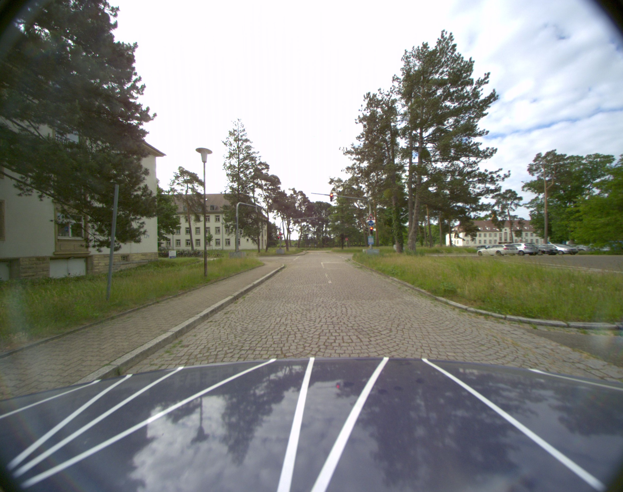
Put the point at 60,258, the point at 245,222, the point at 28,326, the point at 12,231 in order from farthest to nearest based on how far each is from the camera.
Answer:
the point at 245,222
the point at 60,258
the point at 12,231
the point at 28,326

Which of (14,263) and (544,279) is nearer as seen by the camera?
(544,279)

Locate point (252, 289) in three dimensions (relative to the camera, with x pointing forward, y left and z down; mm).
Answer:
(8639, 2363, 1625)

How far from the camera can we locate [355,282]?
9.80 meters

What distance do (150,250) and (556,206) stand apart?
99465 millimetres

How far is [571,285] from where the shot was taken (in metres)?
5.98

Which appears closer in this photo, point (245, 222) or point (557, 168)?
point (245, 222)

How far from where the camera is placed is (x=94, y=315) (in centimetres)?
462

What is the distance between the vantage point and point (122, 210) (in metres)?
10.9

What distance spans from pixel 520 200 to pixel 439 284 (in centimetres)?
10109

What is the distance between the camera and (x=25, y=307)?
4.32 m

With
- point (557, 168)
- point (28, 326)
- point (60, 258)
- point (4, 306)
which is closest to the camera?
point (28, 326)

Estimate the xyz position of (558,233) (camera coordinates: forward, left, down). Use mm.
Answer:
(79656, -89621, -5445)

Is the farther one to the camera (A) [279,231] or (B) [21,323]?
(A) [279,231]

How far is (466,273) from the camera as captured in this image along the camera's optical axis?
8209 millimetres

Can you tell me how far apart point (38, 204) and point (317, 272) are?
18.1 m

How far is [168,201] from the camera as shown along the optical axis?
37.3m

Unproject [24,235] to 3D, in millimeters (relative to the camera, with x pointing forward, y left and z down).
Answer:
(13104, 17252, -784)

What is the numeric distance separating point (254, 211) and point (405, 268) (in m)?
31.3

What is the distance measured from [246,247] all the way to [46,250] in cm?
4995

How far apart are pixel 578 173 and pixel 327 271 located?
85.1 metres

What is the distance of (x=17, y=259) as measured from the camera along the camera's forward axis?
12789 millimetres

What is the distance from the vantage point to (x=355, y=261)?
20598mm
